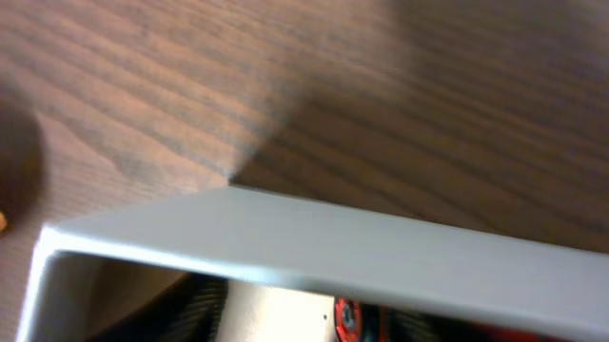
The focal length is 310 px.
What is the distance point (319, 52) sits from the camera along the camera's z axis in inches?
5.78

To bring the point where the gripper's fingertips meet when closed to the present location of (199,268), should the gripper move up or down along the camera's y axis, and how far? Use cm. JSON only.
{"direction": "up", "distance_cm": 1.9}

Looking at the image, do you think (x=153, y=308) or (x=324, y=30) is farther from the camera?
(x=324, y=30)

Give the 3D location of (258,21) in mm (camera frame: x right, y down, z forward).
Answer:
(-21, -71, 148)

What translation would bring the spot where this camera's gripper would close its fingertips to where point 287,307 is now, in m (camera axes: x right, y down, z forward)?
(-0.006, 0.031, 0.051)

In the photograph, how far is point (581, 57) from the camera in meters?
0.144

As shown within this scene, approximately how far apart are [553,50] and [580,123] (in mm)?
36

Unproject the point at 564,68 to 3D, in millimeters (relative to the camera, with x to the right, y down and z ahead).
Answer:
(124, -48, 144)

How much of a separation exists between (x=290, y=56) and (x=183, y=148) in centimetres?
6.8

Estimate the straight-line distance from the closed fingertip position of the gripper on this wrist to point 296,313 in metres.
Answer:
0.061

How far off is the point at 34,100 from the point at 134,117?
5.1 cm

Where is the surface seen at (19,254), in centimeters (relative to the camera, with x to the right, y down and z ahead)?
(-14.0, 4.2, 15.2)

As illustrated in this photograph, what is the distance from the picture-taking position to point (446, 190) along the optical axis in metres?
0.145

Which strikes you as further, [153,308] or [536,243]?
[536,243]

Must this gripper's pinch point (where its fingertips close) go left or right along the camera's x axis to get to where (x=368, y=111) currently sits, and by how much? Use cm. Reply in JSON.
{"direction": "right", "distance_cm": 3.2}

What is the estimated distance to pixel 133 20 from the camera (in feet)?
0.490

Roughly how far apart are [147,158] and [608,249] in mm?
223

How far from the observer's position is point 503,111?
5.70 inches

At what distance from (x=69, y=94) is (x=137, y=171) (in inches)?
2.01

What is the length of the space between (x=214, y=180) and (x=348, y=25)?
3.87 inches

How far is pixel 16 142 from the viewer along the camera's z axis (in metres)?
0.151

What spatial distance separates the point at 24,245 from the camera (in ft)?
0.497

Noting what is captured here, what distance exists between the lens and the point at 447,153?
145mm

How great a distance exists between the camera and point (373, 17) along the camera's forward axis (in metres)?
0.146
